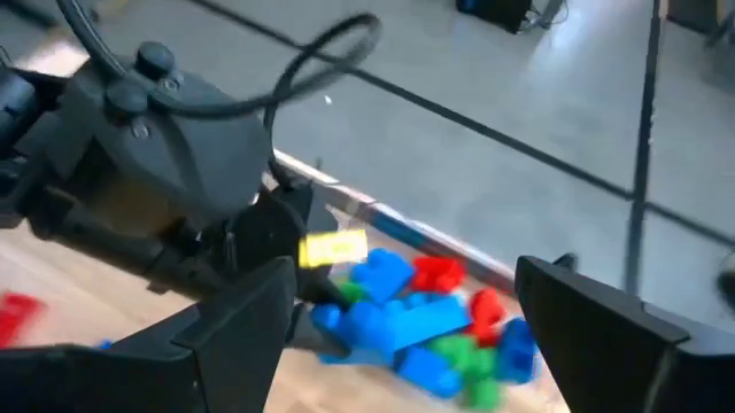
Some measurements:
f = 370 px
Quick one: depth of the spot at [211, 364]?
6.3 cm
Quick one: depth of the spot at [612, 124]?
217.1 cm
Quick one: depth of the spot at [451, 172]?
181.9 cm
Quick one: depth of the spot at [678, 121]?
229.4 cm
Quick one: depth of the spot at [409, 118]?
199.0 cm
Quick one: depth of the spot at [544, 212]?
175.1 cm
